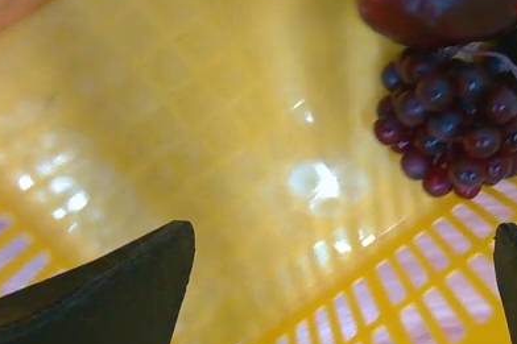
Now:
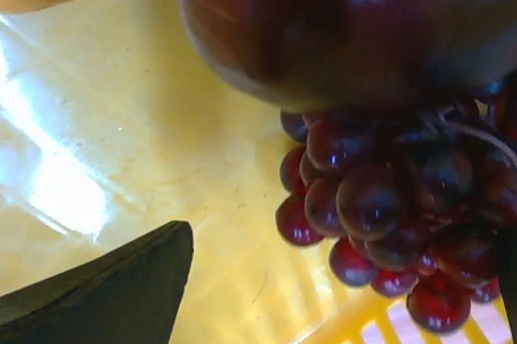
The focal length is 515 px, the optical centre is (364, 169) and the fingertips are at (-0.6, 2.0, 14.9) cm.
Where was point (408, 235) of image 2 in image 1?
[451, 117]
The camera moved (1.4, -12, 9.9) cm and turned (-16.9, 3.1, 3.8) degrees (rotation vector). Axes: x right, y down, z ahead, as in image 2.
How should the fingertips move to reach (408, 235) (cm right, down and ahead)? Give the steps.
In image 1: (451, 117)
Lens distortion: small
With the camera's turn undone = (451, 117) rotated by (16.9, -3.1, -3.8) degrees = (419, -50)
Parallax in y = -50 - 235 = -285 px
Pixels from centre = -50 - 169 = -219 px
Depth = (focal length * move down - pixels from centre * move ahead) / parallax = (515 * (-12) - (-219) * 9.9) / (-285) = (-6180 - (-2168.1)) / (-285) = -4011.9 / (-285) = 14.1 cm
Right of the camera = (x - centre x) * depth / focal length = (408 - 364) * 14.1 / 515 = 1.2 cm
Down from the camera = (y - centre y) * depth / focal length = (235 - 169) * 14.1 / 515 = 1.8 cm
Offset = (right, down, depth) - fingertips = (1.2, 1.8, 14.1) - (-0.6, 2.0, 14.9) = (1.8, -0.2, -0.8) cm
Is that point where the fingertips would close? yes
